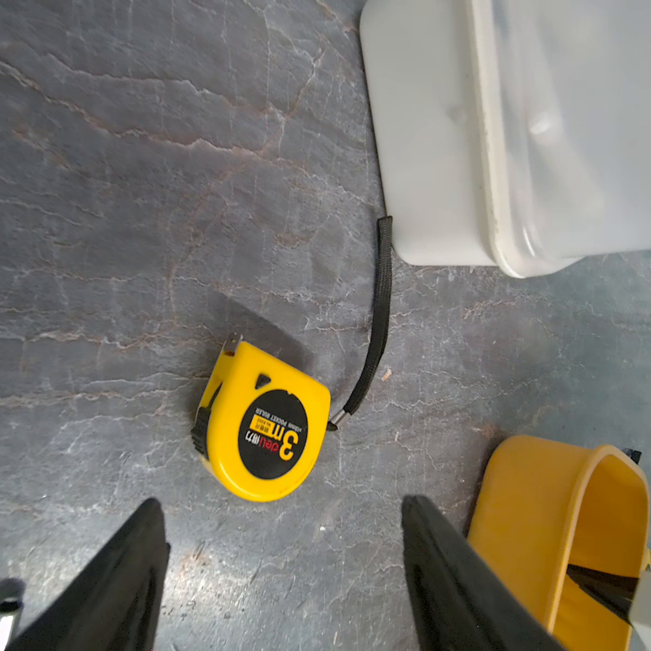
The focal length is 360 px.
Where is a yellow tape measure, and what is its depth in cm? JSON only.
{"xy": [258, 432], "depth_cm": 14.7}
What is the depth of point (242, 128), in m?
0.166
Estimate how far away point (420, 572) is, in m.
0.084
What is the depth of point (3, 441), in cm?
12.6
